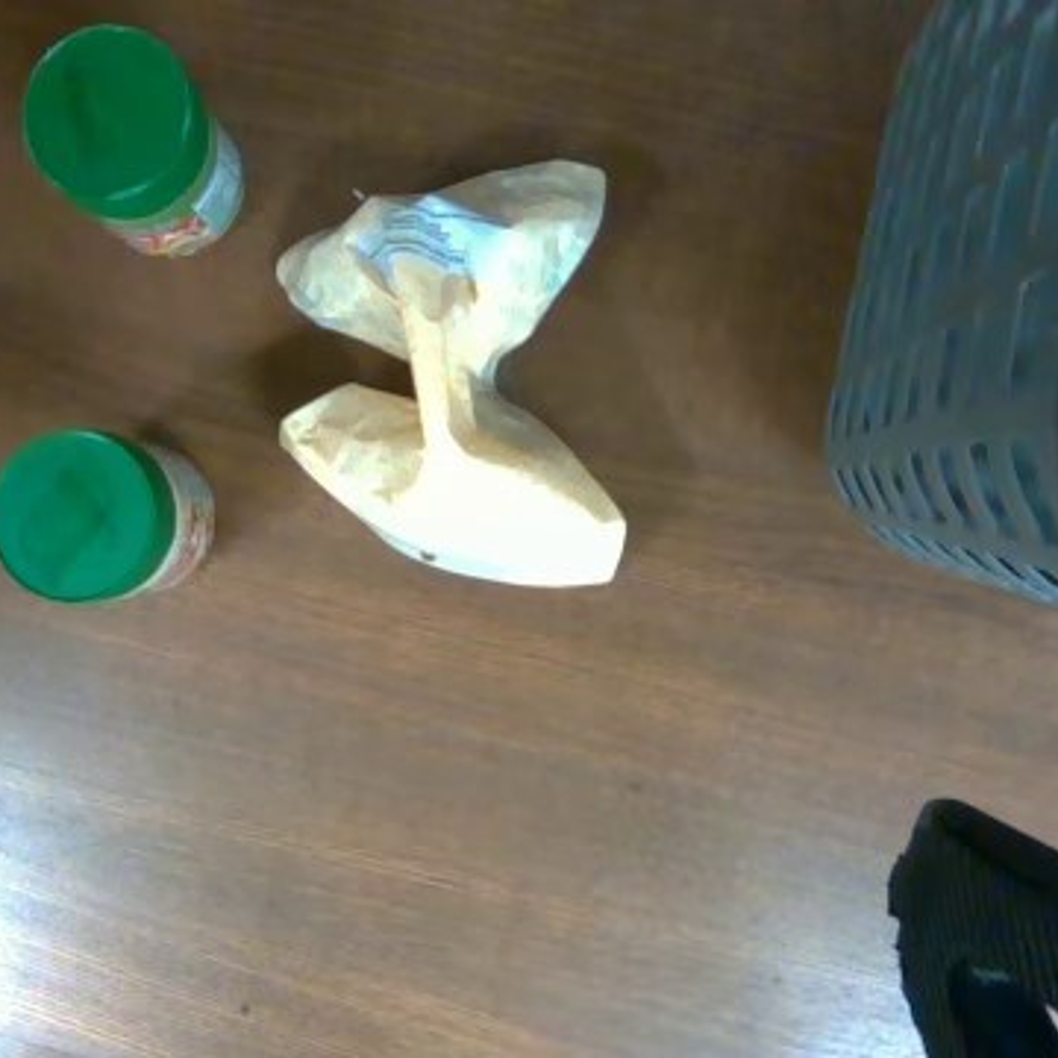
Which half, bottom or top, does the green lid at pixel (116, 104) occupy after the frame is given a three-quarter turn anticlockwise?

Top.

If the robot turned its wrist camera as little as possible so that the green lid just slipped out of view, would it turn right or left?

Right.

